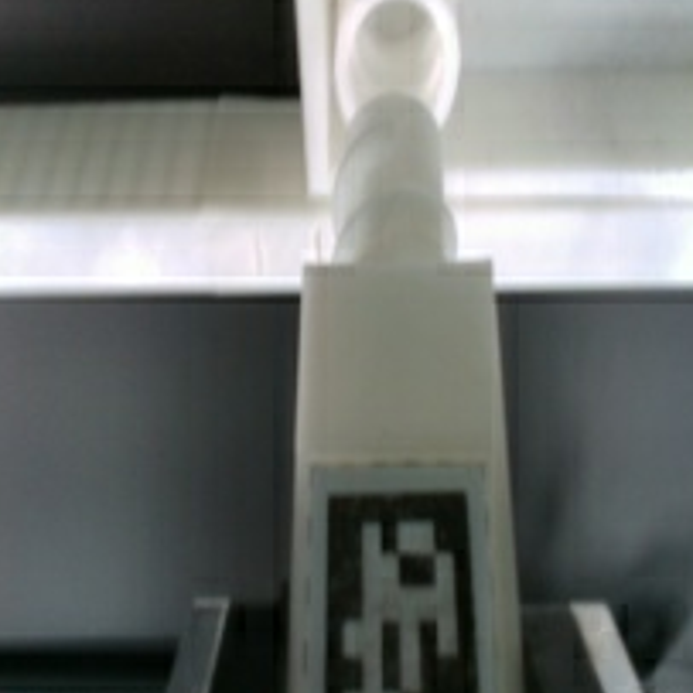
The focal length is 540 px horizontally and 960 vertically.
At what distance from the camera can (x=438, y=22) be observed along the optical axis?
5.40 inches

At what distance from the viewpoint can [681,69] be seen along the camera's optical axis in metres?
0.171

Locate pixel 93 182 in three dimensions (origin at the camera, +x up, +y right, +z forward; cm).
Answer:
(3.0, -8.1, 17.6)

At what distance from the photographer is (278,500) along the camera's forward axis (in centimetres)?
31.2

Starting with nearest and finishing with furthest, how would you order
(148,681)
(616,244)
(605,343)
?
(616,244) → (605,343) → (148,681)

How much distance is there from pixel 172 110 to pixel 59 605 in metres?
0.298

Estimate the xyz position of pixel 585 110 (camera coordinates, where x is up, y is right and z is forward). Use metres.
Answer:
(0.041, 0.074, 0.165)

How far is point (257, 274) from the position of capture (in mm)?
179

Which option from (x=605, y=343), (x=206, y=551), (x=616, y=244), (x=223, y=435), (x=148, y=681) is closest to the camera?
(x=616, y=244)

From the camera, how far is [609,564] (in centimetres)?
34.1

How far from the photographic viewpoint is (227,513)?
0.322m

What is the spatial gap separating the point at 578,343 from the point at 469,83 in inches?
4.09

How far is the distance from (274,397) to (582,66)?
0.158 metres

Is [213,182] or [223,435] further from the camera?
[223,435]

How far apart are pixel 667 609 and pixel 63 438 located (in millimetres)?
388

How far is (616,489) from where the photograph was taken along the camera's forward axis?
0.297 metres

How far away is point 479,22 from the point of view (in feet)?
0.550

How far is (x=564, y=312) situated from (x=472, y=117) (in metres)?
0.089

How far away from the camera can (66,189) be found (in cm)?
17.6

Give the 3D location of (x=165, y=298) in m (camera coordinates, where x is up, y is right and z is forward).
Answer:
(0.012, -0.078, 0.235)

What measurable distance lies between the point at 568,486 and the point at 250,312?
0.184m

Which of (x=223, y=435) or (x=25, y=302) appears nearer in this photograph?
(x=25, y=302)

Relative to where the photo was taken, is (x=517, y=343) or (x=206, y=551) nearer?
(x=517, y=343)
